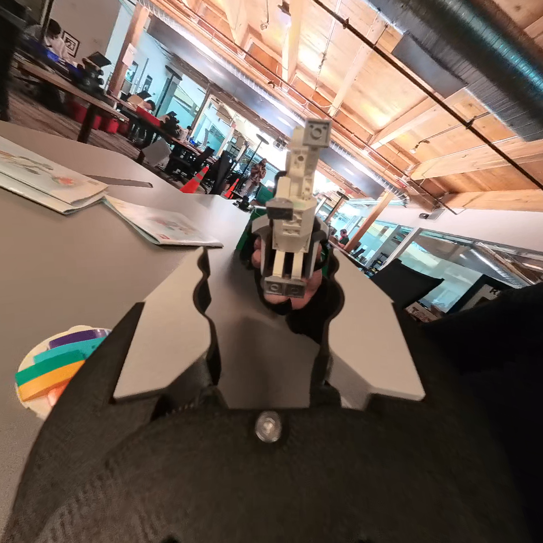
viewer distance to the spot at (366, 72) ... 11.9 feet
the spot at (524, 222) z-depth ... 11.6 feet
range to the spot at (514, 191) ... 12.8 feet
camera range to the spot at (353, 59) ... 11.0 feet
